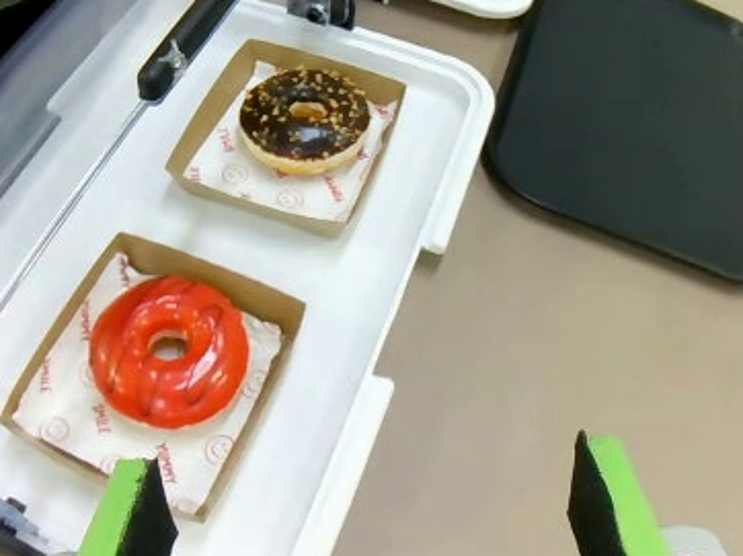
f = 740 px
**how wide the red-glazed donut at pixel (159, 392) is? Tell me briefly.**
Something like 9 centimetres.

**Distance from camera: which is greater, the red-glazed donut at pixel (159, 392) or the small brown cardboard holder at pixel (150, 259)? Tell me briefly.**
That would be the small brown cardboard holder.

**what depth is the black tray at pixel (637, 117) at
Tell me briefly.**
Maybe 59 centimetres.

